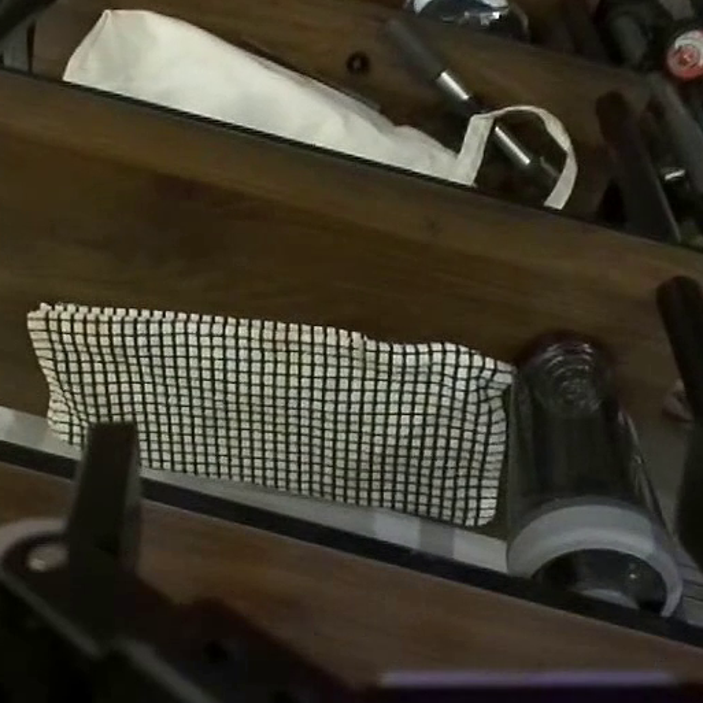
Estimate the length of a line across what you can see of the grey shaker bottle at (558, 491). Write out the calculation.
True span ≈ 9.8 cm
Edges: (499, 510), (643, 464)
Span in the image = √((643 − 499)² + (510 − 464)²) = 151 px
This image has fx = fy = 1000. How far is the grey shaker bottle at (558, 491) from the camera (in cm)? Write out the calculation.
Distance from the camera = focal length × true span / span in the image = 1000 × 9.8 / 151 = 64.9 cm
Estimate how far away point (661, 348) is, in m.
0.75
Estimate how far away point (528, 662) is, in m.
0.41
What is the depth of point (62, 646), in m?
0.10
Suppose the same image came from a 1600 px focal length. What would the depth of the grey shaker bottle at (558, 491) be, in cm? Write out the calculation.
Distance from the camera = focal length × true span / span in the image = 1600 × 9.8 / 151 = 103.8 cm
